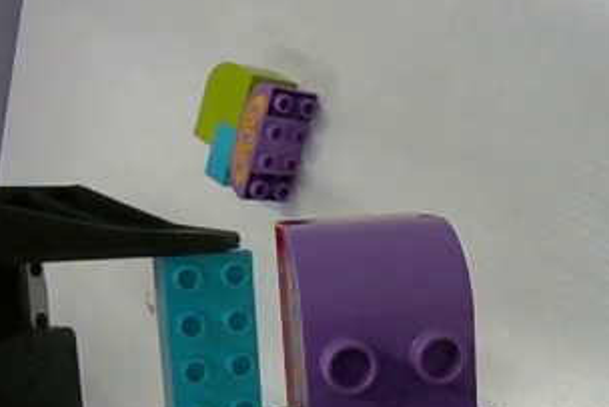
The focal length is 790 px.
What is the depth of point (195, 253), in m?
0.265
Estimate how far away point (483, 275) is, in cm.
35.7
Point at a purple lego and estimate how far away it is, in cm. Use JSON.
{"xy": [377, 289], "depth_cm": 13.7}
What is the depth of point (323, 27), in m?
0.419
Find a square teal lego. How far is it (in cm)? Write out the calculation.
Location: (207, 315)
Edges: (163, 347), (257, 340)
Size in the image = sqrt((257 - 163)**2 + (347 - 340)**2) = 94 px
Actual size ~ 3.2 cm
Depth = focal length * actual size / size in the image = 790 * 3.2 / 94 = 26.9 cm
